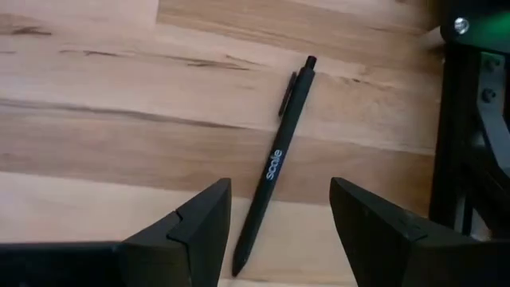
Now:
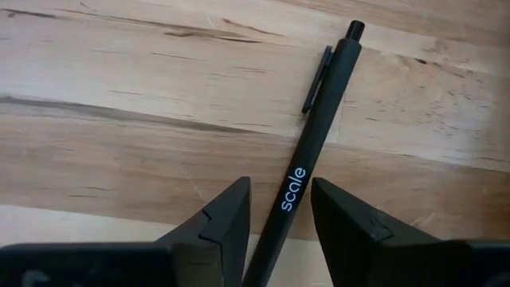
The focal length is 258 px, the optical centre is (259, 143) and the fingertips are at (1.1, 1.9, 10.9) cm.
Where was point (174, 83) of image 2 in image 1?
[193, 97]
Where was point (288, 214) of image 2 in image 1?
[271, 182]
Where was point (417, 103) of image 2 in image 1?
[355, 108]
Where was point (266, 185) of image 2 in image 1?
[255, 163]
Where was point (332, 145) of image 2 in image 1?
[298, 136]
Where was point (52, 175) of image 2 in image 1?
[113, 160]
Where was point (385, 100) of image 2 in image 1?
[333, 106]
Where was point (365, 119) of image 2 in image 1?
[320, 118]
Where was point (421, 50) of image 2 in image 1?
[355, 73]
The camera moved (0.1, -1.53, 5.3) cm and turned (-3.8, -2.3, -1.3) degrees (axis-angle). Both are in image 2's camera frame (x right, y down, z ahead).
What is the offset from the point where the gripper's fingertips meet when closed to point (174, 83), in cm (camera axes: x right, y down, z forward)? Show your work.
In image 1: (193, 97)
Lens distortion: small
Corrected for the turn = (193, 97) rotated by (3.8, 2.3, 1.3) degrees = (204, 78)
Disparity in x = 204 - 174 = 30 px
Pixels from centre = 204 - 259 = -55 px
Depth = (focal length * move right - pixels from centre * move ahead) / disparity = (258 * 0.1 - (-55) * 5.3) / 30 = (25.8 - (-291.5)) / 30 = 317.3 / 30 = 10.6 cm
Right of the camera = (x - centre x) * depth / focal length = (174 - 259) * 10.6 / 258 = -3.5 cm
Down from the camera = (y - centre y) * depth / focal length = (83 - 143) * 10.6 / 258 = -2.5 cm
Offset = (right, down, depth) - fingertips = (-3.5, -2.5, 10.6) - (1.1, 1.9, 10.9) = (-4.6, -4.4, -0.3) cm
Between the fingers? no
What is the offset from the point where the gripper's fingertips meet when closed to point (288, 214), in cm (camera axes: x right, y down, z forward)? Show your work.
In image 1: (271, 182)
Lens distortion: small
Corrected for the turn = (271, 182) rotated by (3.8, 2.3, 1.3) degrees = (281, 165)
Disparity in y = 165 - 214 = -49 px
Pixels from centre = 165 - 143 = 22 px
Depth = (focal length * move down - pixels from centre * move ahead) / disparity = (258 * (-1.53) - 22 * 5.3) / (-49) = (-394.74 - 116.6) / (-49) = -511.34 / (-49) = 10.4 cm
Right of the camera = (x - centre x) * depth / focal length = (288 - 259) * 10.4 / 258 = 1.2 cm
Down from the camera = (y - centre y) * depth / focal length = (214 - 143) * 10.4 / 258 = 2.9 cm
Offset = (right, down, depth) - fingertips = (1.2, 2.9, 10.4) - (1.1, 1.9, 10.9) = (0.1, 1.0, -0.5) cm
Between the fingers? yes
